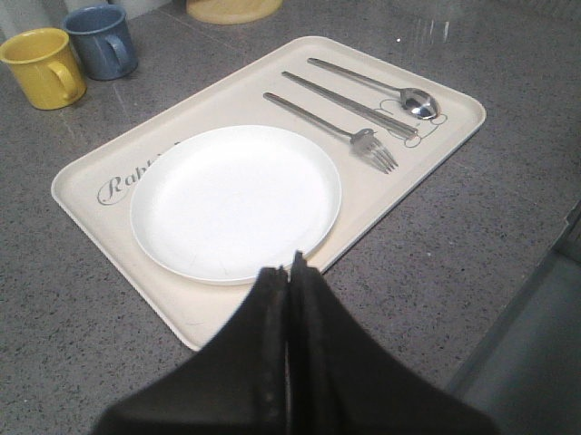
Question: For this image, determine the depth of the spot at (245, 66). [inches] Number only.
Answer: 21.5

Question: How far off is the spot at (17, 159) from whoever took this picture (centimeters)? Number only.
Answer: 47.2

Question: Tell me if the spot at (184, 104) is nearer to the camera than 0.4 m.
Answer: nope

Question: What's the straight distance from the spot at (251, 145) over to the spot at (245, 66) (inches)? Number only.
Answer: 5.6

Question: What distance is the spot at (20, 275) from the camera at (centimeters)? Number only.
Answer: 36.9

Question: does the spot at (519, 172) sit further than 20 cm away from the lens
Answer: yep

